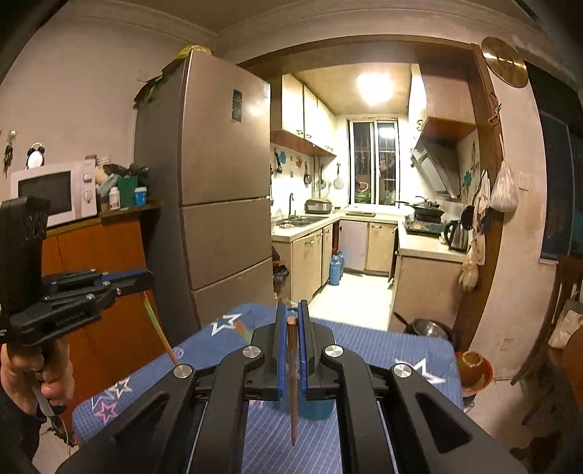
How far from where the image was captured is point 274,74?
134.3 centimetres

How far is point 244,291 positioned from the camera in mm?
1119

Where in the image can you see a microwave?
[47, 191]

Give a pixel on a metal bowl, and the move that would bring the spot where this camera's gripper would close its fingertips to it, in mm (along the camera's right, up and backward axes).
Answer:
(426, 328), offset (917, -504, -1116)

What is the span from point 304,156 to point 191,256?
8.400 ft

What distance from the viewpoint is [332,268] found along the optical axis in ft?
8.792

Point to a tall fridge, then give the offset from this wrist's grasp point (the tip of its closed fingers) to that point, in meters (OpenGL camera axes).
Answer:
(226, 182), offset (-0.282, 0.323, -0.798)

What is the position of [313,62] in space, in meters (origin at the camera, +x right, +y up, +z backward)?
(0.157, 1.272, -1.147)

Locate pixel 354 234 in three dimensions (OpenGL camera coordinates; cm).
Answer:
(83.3, 17.6, -286.2)

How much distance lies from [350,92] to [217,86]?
1.997m

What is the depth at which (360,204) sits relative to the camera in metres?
3.285

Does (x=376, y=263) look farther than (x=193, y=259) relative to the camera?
Yes

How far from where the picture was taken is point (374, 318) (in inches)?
76.19

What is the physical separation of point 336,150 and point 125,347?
3348 millimetres

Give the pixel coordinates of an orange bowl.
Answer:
[474,365]

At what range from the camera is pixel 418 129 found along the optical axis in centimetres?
140.5

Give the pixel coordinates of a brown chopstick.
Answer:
(292,394)

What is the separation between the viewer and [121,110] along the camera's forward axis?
0.839 m

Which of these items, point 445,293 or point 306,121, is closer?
point 445,293

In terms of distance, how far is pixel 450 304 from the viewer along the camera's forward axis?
1.232 m

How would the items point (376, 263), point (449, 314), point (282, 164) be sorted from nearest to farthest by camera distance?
1. point (449, 314)
2. point (282, 164)
3. point (376, 263)

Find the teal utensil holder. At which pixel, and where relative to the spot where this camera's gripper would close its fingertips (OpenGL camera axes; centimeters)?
[317, 410], offset (4.9, -26.8, -21.2)

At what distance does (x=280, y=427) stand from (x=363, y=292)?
230.5 centimetres
